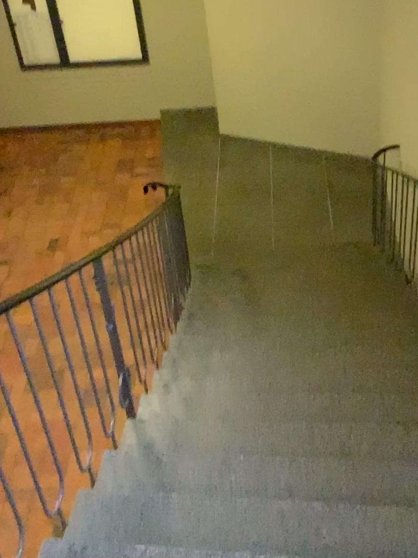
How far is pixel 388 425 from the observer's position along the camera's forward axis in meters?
3.42

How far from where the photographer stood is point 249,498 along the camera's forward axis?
2831 millimetres

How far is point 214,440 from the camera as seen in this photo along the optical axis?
334 centimetres

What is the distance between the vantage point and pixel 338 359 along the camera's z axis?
170 inches

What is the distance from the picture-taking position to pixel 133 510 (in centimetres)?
280

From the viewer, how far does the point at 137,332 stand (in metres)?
4.09

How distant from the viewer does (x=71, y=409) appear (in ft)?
9.42

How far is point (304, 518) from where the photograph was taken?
2678 mm

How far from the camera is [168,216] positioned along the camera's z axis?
4.96 meters
